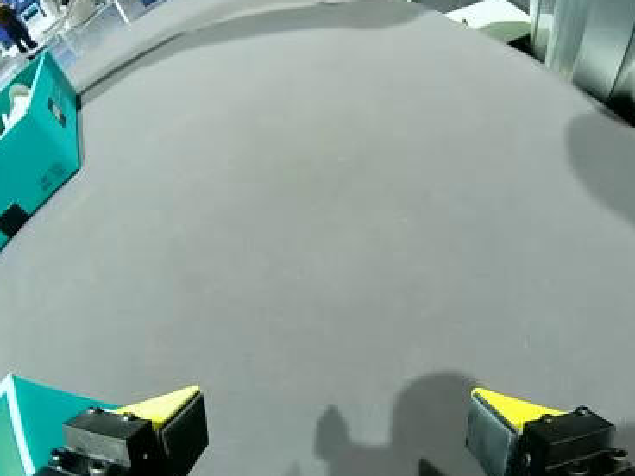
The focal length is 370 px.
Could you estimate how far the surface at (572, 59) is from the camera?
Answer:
roughly 56.8 centimeters
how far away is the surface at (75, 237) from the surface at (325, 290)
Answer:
roughly 35.1 centimeters
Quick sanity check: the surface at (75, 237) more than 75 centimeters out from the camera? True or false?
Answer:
false
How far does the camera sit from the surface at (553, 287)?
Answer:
roughly 24.9 centimeters
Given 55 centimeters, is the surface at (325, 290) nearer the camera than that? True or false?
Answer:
true
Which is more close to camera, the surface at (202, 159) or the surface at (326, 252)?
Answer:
the surface at (326, 252)
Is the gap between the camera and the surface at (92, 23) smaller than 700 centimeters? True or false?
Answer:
true
